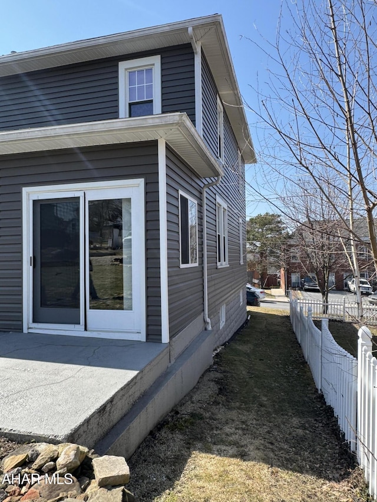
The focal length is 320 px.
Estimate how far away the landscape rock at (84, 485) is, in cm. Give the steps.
Edge pixels: (83, 476), (83, 491)
Actual size ≈ 9.1 cm
Size in the image = 491 − 476 = 15 px
Distance = focal length × actual size ÷ size in the image = 320 × 9.1 ÷ 15 = 194.1 cm
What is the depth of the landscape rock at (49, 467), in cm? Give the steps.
Edge pixels: (40, 470), (55, 465)
Actual size ≈ 9.3 cm
Size in the image = √((55 − 40)² + (470 − 465)²) = 16 px
Distance = focal length × actual size ÷ size in the image = 320 × 9.3 ÷ 16 = 186.0 cm
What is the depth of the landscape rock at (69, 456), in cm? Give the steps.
Edge pixels: (71, 444), (71, 472)
Actual size ≈ 17.0 cm
Size in the image = 472 − 444 = 28 px
Distance = focal length × actual size ÷ size in the image = 320 × 17.0 ÷ 28 = 194.3 cm
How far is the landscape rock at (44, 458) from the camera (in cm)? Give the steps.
Edge pixels: (31, 467), (58, 450)
Actual size ≈ 19.9 cm
Size in the image = √((58 − 31)² + (467 − 450)²) = 32 px
Distance = focal length × actual size ÷ size in the image = 320 × 19.9 ÷ 32 = 199.0 cm
